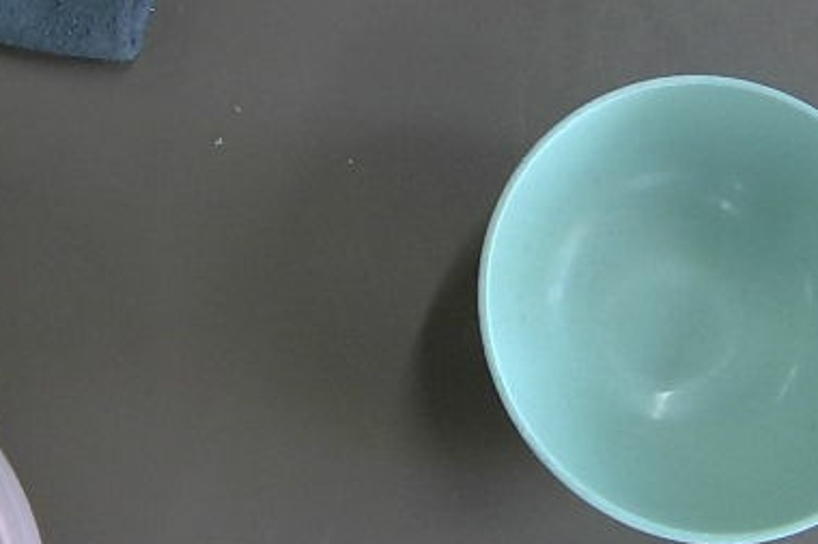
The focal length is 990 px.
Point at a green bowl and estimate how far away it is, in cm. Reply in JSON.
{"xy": [709, 293], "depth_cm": 33.6}
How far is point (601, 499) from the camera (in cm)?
27.2
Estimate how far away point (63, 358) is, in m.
0.329
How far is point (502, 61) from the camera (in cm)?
36.1
